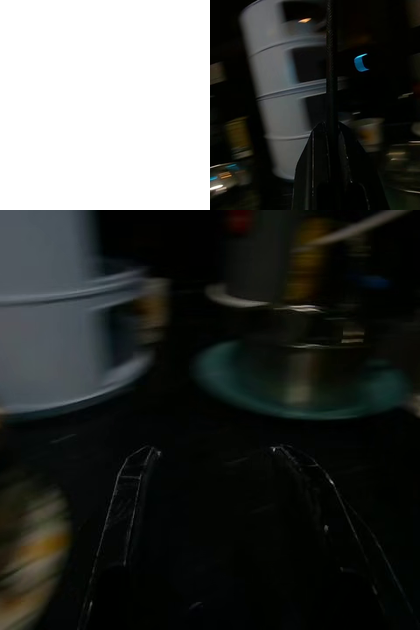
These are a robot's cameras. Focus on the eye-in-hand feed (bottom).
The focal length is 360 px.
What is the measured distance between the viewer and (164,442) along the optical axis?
11.06 inches

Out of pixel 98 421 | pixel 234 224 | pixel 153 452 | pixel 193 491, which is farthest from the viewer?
pixel 234 224

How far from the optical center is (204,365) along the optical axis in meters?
0.402

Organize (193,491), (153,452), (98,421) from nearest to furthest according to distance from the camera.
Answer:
(153,452), (193,491), (98,421)

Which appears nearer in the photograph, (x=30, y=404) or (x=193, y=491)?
(x=193, y=491)

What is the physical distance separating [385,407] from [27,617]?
313 millimetres

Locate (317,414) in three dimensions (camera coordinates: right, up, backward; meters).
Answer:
(0.094, 0.005, -0.314)

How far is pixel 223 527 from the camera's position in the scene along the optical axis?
8.05 inches

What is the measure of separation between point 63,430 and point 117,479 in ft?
0.751

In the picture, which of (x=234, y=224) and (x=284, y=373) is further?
(x=234, y=224)

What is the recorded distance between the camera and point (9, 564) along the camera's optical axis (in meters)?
0.160

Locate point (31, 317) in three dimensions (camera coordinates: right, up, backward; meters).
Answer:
(-0.148, 0.086, -0.286)

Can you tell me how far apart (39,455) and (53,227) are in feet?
0.579

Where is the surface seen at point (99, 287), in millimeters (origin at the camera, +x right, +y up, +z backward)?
(-98, 117, -306)

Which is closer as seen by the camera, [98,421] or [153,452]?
[153,452]

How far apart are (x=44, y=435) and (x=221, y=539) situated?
175 mm

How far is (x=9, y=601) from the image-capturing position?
0.145m

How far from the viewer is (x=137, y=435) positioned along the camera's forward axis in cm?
28.9

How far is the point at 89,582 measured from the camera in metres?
0.062

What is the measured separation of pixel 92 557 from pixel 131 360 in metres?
0.354

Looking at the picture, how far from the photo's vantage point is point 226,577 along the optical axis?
175mm

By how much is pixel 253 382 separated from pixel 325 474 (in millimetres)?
283

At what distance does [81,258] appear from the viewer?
289mm
